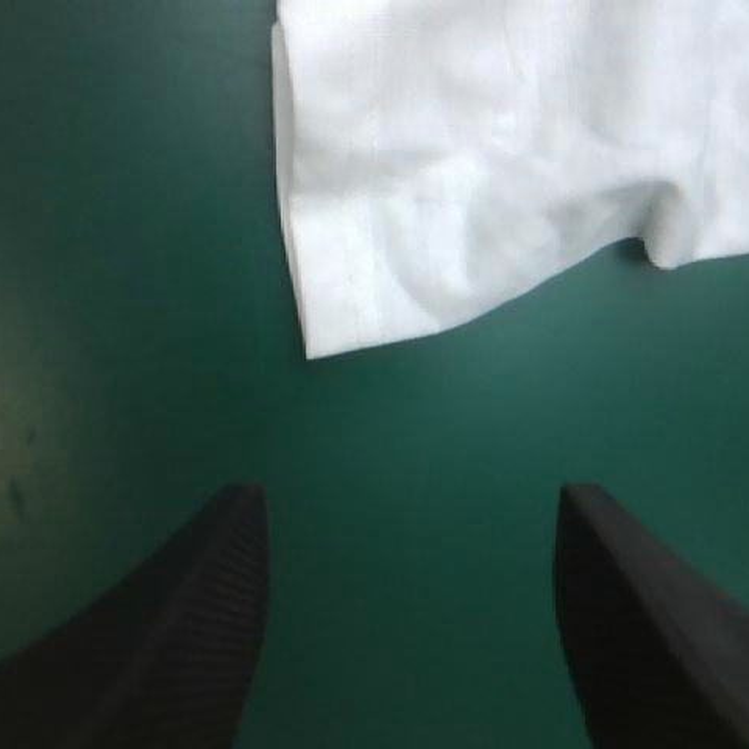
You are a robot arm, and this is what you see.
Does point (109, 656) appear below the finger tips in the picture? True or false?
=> True
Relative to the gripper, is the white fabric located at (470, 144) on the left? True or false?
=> False
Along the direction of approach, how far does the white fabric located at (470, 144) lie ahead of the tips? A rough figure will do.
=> 0.10 metres
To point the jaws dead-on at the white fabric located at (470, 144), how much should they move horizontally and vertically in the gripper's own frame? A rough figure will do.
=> Right by 0.01 metres, up by 0.05 metres
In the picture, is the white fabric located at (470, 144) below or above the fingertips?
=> Above
